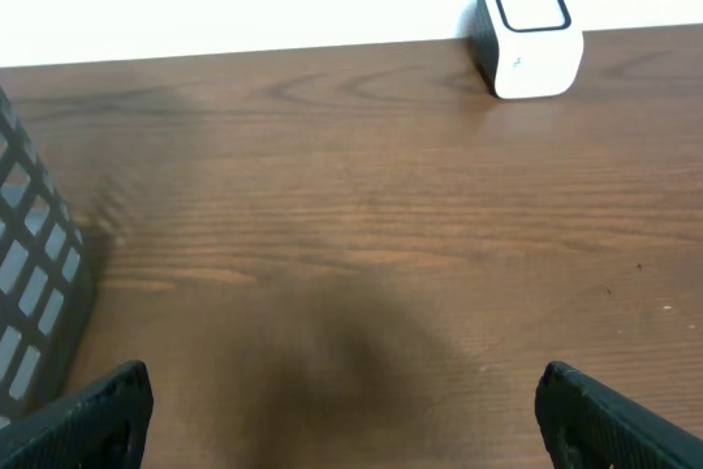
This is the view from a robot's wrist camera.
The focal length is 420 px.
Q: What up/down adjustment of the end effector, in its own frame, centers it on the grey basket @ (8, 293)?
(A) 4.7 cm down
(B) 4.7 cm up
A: (A)
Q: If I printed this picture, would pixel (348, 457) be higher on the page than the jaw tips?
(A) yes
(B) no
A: (B)
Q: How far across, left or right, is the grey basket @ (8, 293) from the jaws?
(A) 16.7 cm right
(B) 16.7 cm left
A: (B)
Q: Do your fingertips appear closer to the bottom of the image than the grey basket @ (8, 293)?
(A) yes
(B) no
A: (A)
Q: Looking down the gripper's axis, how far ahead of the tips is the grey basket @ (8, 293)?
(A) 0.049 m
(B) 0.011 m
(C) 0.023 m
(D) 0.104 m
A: (D)
